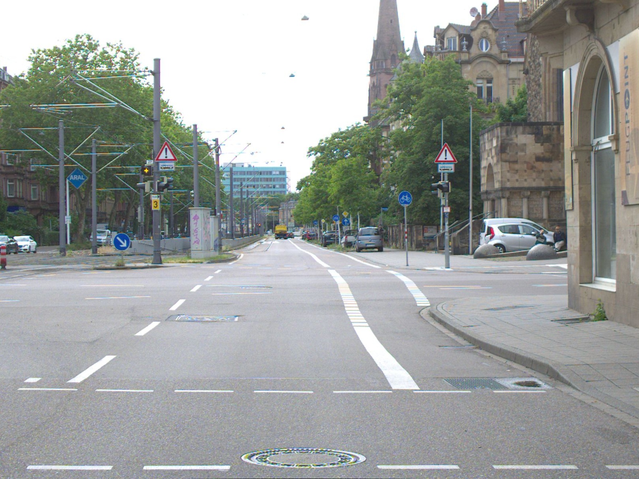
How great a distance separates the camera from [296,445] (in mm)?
9235

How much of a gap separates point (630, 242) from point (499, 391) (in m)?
6.88

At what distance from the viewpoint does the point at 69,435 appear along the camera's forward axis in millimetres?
9598

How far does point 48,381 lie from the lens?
1304cm

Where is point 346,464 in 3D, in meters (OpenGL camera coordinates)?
(0.17, -1.39, -8.49)

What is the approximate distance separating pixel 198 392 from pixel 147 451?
11.1ft

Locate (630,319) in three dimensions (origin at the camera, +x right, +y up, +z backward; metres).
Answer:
(4.23, -1.08, -18.66)

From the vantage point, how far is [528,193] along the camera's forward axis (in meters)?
72.5

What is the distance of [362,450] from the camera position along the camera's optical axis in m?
8.92

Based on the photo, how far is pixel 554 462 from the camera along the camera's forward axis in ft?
28.2

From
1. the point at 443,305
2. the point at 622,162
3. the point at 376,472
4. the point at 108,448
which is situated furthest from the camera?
the point at 443,305

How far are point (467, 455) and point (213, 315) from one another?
1472cm

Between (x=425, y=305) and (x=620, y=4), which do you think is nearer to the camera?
(x=620, y=4)

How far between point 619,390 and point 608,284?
340 inches

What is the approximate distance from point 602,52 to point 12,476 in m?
14.1

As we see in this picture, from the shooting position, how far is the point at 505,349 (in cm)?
1692

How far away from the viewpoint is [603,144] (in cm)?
2106

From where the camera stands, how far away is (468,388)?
1283 centimetres

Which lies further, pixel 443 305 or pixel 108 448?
pixel 443 305

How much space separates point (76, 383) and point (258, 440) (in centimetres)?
402

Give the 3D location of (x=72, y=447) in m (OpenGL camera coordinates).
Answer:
(-1.64, -1.37, -9.03)

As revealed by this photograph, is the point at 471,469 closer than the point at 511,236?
Yes

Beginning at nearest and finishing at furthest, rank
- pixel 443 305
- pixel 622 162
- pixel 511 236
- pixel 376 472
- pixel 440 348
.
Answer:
pixel 376 472 < pixel 440 348 < pixel 622 162 < pixel 443 305 < pixel 511 236
